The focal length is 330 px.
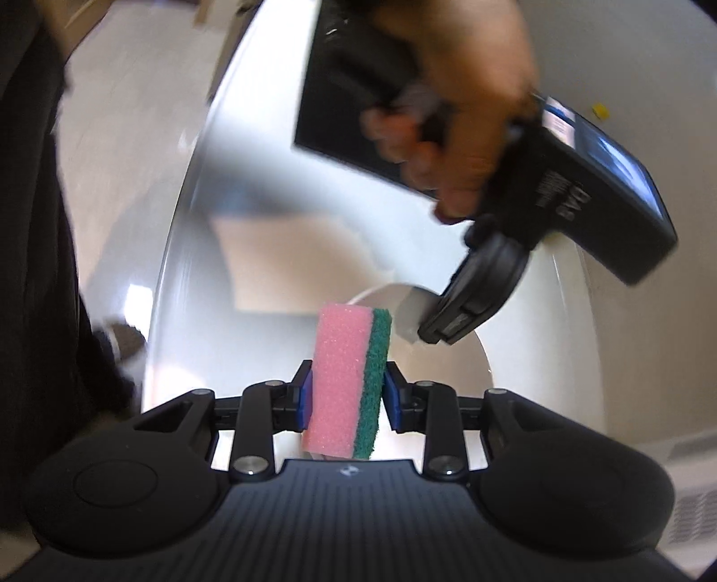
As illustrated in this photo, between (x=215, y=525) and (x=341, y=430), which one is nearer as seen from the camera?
(x=215, y=525)

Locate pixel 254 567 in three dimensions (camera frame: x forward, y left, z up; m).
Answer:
(0.032, 0.013, -0.037)

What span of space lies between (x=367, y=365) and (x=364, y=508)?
7.8cm

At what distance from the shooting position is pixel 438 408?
0.274ft

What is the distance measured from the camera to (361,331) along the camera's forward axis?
12.7 centimetres

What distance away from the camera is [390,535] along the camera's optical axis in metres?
0.039

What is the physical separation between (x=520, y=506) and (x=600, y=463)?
0.077 ft

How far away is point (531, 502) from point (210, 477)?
58 millimetres

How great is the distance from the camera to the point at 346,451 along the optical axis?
0.115m

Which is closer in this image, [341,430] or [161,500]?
[161,500]

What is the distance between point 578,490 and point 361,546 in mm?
40

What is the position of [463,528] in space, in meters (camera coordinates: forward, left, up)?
(0.039, -0.017, -0.037)

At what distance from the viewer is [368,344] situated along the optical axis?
12.6cm

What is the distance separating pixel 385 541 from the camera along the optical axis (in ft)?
0.125

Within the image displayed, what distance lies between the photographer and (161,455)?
53mm

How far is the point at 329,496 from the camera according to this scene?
4.9 cm

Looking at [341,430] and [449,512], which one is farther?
[341,430]

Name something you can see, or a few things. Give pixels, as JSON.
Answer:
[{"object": "pale floor", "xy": [129, 134]}, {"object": "bowl", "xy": [452, 371]}]
